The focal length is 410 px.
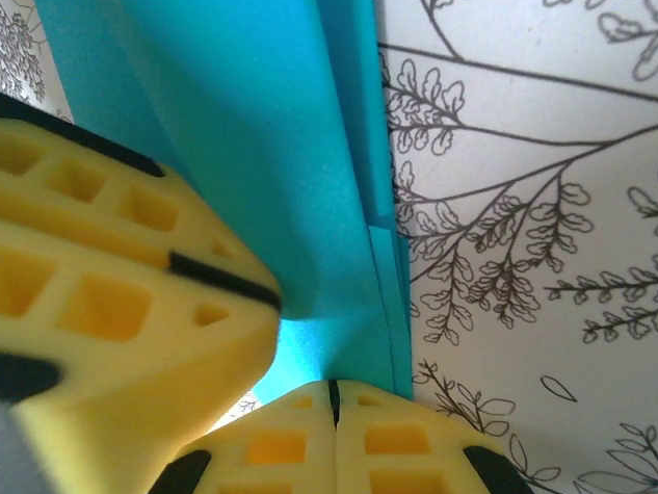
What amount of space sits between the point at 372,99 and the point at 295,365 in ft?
0.20

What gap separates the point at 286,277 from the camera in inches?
3.31

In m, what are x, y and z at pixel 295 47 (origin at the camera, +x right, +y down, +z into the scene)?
(-0.005, -0.031, 0.062)

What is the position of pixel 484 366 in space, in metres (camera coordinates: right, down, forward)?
(0.027, 0.020, 0.069)

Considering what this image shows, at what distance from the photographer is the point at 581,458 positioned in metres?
0.07

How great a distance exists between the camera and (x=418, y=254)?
68mm

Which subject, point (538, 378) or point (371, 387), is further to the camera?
point (371, 387)

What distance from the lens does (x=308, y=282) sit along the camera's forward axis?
0.267 feet

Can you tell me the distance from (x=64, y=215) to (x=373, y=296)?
2.06 inches

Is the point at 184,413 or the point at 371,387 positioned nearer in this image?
the point at 184,413

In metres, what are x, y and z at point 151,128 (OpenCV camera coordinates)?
(-0.041, -0.027, 0.093)

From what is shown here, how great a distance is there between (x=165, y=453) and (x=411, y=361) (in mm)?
45

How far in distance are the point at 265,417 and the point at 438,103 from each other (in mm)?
60

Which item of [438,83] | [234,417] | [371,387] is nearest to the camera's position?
[438,83]

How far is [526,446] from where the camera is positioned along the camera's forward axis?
0.07 meters

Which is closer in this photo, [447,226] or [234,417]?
[447,226]

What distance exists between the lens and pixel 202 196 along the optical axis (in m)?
0.09

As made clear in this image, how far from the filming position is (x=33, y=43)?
4.39 inches

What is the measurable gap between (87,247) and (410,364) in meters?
0.06

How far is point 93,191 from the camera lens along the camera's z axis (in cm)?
7.4

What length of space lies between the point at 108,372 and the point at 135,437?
0.49 inches

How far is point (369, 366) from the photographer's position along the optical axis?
0.272ft

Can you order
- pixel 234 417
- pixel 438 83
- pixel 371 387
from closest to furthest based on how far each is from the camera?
pixel 438 83 → pixel 371 387 → pixel 234 417
